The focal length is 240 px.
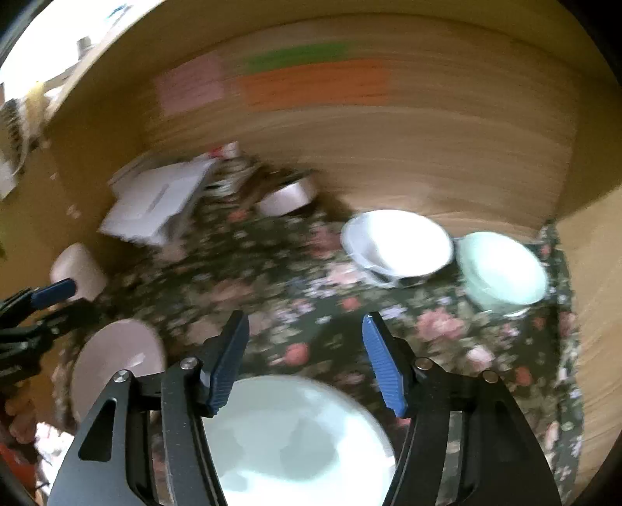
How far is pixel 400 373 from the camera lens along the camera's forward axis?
6.9 centimetres

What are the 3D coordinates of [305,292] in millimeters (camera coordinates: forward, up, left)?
(307, -44, -1)

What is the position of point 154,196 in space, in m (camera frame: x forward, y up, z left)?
(0.289, 0.088, 0.217)

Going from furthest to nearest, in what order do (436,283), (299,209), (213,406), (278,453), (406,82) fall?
1. (299,209)
2. (436,283)
3. (406,82)
4. (278,453)
5. (213,406)

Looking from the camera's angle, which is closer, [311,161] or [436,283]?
[436,283]

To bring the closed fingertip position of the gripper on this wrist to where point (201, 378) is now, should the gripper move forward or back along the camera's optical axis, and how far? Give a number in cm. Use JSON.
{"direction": "back", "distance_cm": 6.1}

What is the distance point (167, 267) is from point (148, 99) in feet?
1.081

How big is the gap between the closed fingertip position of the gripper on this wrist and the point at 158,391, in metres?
0.086

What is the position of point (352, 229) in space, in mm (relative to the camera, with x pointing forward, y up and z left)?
(329, 39, -67)

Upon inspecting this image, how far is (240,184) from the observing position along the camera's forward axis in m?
0.310

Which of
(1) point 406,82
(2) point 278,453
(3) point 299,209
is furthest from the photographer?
(3) point 299,209

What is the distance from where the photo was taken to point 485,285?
0.269m

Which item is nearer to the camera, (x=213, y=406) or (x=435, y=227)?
(x=213, y=406)

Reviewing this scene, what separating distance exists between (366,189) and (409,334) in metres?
0.221

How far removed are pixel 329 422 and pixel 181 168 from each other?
1.237 ft

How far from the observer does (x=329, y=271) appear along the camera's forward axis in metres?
0.327

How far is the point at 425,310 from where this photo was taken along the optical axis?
0.859 ft

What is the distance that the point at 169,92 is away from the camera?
29.8 centimetres

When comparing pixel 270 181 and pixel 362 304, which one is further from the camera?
pixel 270 181

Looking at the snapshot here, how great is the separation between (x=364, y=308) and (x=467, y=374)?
15.0cm

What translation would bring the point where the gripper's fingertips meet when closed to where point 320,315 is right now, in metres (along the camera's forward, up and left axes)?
(0.151, -0.032, -0.018)

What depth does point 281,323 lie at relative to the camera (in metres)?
0.280

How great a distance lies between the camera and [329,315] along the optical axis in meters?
0.278

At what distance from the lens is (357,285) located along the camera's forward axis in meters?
0.303

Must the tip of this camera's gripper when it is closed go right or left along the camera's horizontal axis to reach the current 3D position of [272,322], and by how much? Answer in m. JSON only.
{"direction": "left", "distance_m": 0.040}

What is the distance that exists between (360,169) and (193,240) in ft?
0.867

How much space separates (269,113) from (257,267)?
23.2 cm
